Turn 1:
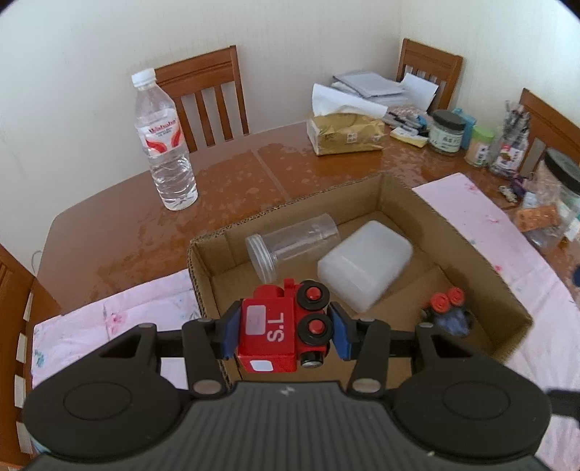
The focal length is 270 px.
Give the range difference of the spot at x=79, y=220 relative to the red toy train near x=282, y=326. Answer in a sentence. The depth offset of the spot at x=79, y=220 relative to the red toy train near x=282, y=326 is 0.290 meters.
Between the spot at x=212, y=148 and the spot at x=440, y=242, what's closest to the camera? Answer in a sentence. Of the two, the spot at x=212, y=148 and the spot at x=440, y=242, the one nearest the camera is the spot at x=440, y=242.
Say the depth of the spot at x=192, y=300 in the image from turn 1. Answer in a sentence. The scene depth at the spot at x=192, y=300 in the image from turn 1 is 0.292 meters.
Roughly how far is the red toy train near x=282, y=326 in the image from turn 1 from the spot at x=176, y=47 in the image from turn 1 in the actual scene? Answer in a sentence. The real-world distance between the red toy train near x=282, y=326 in the image from turn 1 and the spot at x=176, y=47 in the image from turn 1 is approximately 1.127 meters.
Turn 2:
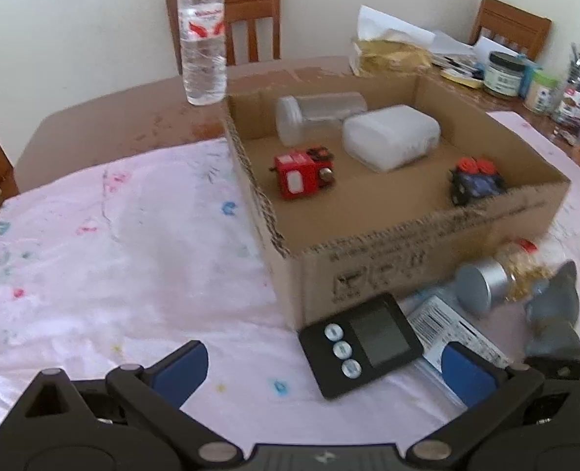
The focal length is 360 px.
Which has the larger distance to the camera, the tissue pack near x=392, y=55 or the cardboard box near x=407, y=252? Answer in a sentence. Of the pair the tissue pack near x=392, y=55 and the cardboard box near x=407, y=252, the one farther out is the tissue pack.
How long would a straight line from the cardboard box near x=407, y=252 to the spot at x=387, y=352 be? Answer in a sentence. As the crow flies, the cardboard box near x=407, y=252 to the spot at x=387, y=352 is 0.062 meters.
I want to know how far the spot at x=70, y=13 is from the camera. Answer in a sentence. The spot at x=70, y=13 appears at a camera distance of 0.892 meters.
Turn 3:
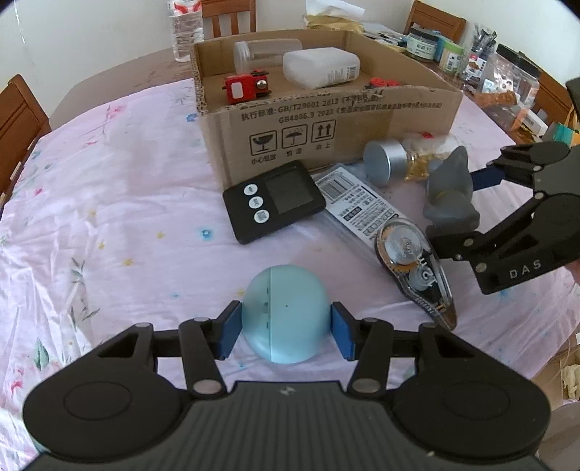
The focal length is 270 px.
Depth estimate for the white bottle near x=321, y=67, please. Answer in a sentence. The estimated depth of the white bottle near x=321, y=67 from the camera is 0.266 meters.
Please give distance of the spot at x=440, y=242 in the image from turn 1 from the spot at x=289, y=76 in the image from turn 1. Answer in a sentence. The straight-line distance between the spot at x=440, y=242 in the image from turn 1 and the spot at x=289, y=76 in the image from turn 1 is 1.134 meters.
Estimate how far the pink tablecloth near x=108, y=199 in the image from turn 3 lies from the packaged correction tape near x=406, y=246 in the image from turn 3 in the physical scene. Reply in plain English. Straight-line distance, the packaged correction tape near x=406, y=246 in the image from turn 3 to the pink tablecloth near x=108, y=199 in the image from turn 3: 0.251 meters.
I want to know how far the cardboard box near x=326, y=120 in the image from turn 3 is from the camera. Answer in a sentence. In camera coordinates, the cardboard box near x=326, y=120 in the image from turn 3 has a depth of 0.186 meters.
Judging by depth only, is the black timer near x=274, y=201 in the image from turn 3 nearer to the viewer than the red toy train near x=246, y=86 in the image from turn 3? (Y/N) Y
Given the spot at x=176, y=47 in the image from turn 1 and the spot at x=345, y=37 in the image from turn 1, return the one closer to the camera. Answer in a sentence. Depth-wise, of the spot at x=176, y=47 in the image from turn 1 and the spot at x=345, y=37 in the image from turn 1, the nearer is the spot at x=176, y=47 in the image from turn 1.
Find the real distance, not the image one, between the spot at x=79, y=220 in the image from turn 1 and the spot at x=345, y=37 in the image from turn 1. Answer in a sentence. Between the spot at x=79, y=220 in the image from turn 1 and the spot at x=345, y=37 in the image from turn 1, the distance is 1.323 meters.
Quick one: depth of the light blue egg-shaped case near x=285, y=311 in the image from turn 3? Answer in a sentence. The distance between the lens and the light blue egg-shaped case near x=285, y=311 in the image from turn 3 is 0.134 meters.
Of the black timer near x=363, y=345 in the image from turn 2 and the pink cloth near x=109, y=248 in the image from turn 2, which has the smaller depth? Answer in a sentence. Of the two, the black timer near x=363, y=345 in the image from turn 2 and the pink cloth near x=109, y=248 in the image from turn 2, the one nearest the camera is the black timer.
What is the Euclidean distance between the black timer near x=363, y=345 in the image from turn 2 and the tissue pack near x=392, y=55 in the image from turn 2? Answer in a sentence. The distance separating the black timer near x=363, y=345 in the image from turn 2 and the tissue pack near x=392, y=55 in the image from turn 2 is roughly 0.511 meters.
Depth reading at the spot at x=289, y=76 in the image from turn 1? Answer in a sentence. The range from the camera to the spot at x=289, y=76 in the image from turn 1 is 1.079 meters.
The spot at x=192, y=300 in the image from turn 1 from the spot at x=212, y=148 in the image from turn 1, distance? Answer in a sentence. The vector from the spot at x=192, y=300 in the image from turn 1 to the spot at x=212, y=148 in the image from turn 1 has a length of 0.357 meters.
